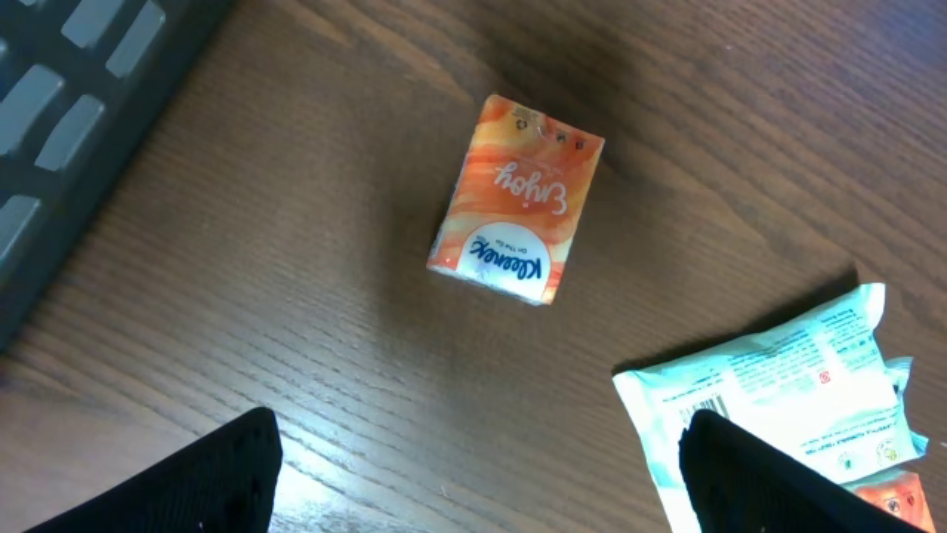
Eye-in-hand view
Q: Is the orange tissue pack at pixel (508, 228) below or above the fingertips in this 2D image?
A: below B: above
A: B: above
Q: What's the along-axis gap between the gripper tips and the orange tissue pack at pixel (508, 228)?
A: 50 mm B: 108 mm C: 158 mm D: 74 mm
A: B: 108 mm
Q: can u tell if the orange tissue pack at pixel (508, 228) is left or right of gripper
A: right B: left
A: A: right
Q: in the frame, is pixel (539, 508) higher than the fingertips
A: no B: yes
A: A: no
